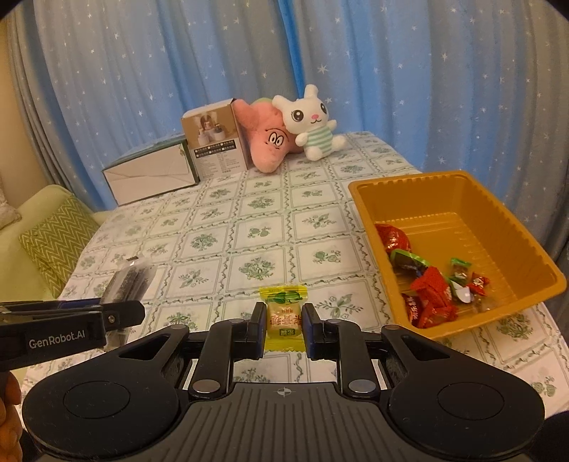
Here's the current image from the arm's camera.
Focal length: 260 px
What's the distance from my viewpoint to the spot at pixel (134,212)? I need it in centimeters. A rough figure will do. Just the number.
62
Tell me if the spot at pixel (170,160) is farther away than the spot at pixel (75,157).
No.
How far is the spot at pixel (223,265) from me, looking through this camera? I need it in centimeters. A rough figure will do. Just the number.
40
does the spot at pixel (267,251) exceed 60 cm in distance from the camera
No.
